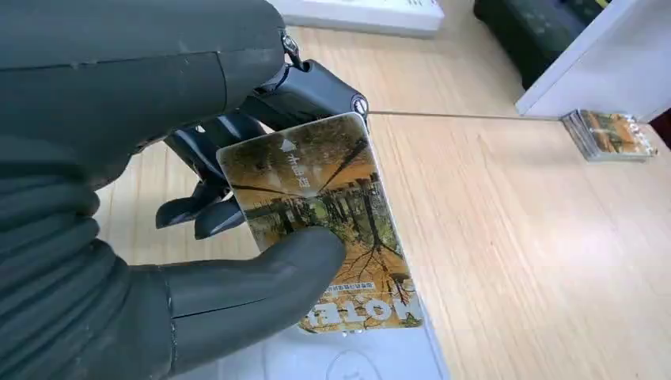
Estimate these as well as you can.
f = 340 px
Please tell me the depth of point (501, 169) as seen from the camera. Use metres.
0.303
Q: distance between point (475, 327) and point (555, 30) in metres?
0.353
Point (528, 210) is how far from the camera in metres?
0.285
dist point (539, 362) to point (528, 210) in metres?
0.121
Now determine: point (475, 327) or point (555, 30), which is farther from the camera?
point (555, 30)
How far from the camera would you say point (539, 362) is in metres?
0.215
